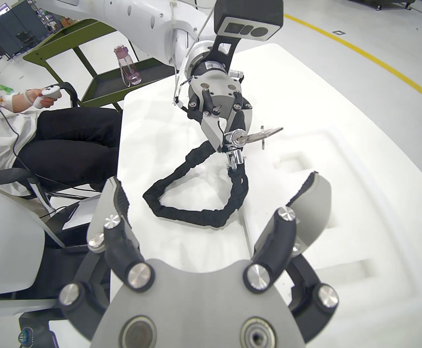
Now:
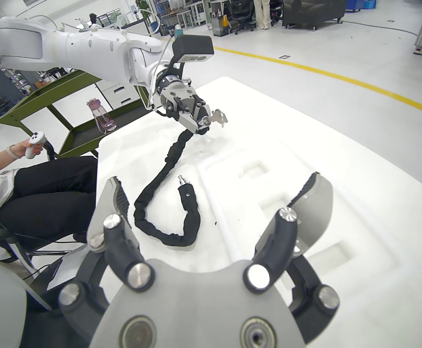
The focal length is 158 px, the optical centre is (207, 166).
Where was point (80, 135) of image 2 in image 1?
[103, 85]
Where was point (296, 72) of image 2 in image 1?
[347, 54]
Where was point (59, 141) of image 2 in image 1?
[82, 88]
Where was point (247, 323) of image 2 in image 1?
on the gripper
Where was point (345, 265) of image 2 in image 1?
[364, 283]
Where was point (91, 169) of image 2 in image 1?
[113, 123]
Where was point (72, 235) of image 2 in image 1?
[90, 184]
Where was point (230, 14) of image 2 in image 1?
out of view
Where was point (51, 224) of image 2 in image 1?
[72, 171]
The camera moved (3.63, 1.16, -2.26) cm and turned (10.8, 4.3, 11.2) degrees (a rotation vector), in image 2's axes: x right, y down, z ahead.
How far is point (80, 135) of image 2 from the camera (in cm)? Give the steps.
In image 1: (103, 85)
Lens distortion: too large to triangulate
Estimated depth ≈ 103.2 cm
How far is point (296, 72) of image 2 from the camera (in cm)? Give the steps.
In image 1: (347, 54)
Lens distortion: too large to triangulate
Estimated depth ≈ 168.5 cm
